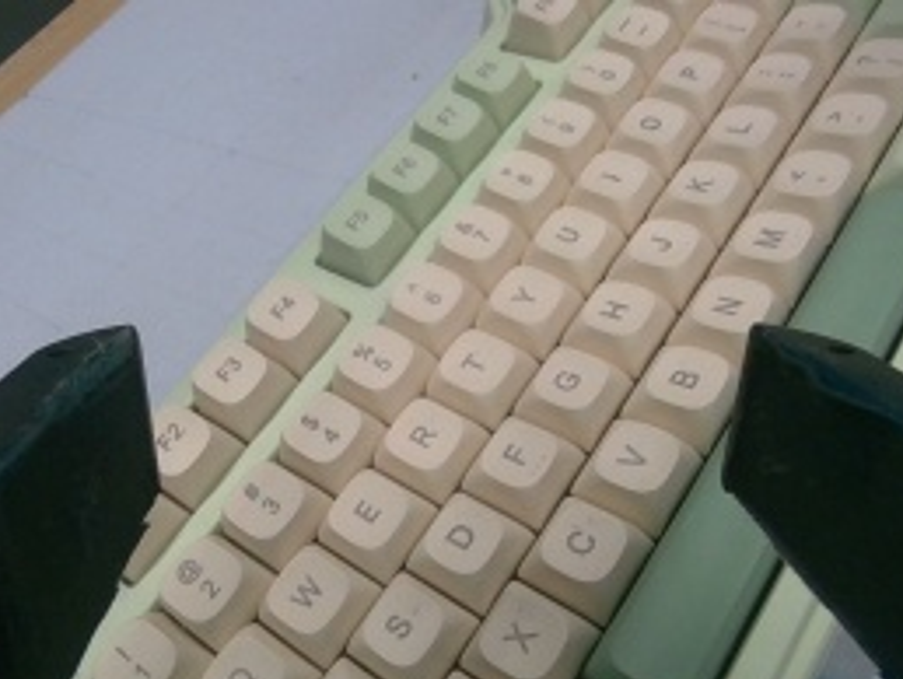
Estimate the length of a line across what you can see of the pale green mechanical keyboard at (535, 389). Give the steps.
True size ≈ 12.6 cm
Opposite edges: (319, 227), (809, 595)
Size in pixels = √((809 - 319)² + (595 - 227)²) = 613 px
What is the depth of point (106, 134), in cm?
31.6
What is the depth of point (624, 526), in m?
0.129
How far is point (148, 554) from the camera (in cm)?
15.5
